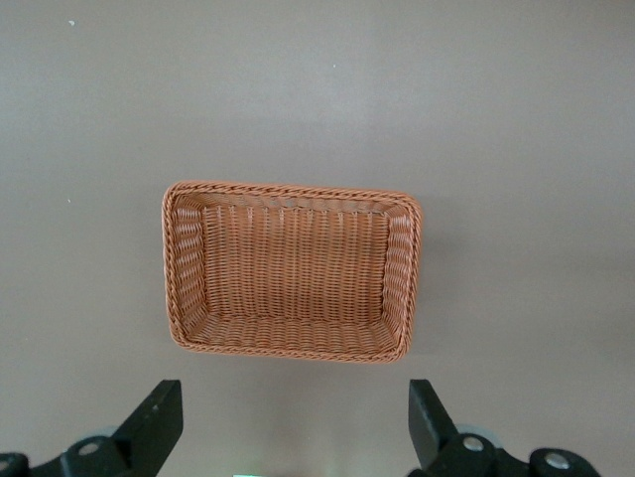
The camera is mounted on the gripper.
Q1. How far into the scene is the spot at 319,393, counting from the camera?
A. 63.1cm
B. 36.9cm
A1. A. 63.1cm

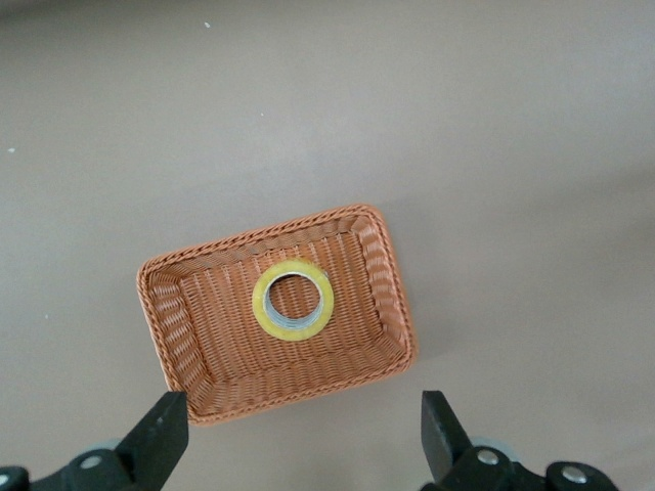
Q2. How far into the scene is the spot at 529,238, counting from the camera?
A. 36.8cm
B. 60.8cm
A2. B. 60.8cm

